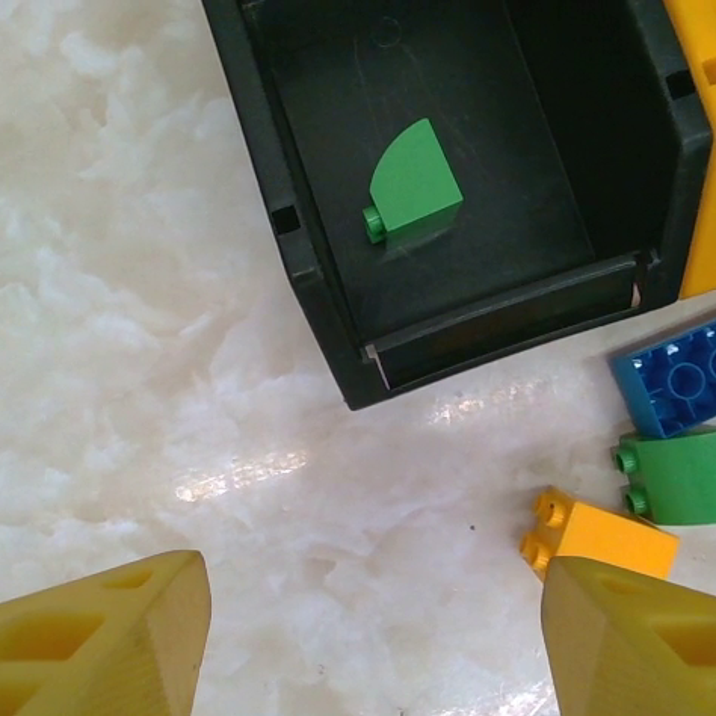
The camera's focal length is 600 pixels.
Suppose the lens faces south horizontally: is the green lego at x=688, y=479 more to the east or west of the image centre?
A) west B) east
A
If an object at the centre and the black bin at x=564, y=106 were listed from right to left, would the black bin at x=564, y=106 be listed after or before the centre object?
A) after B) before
B
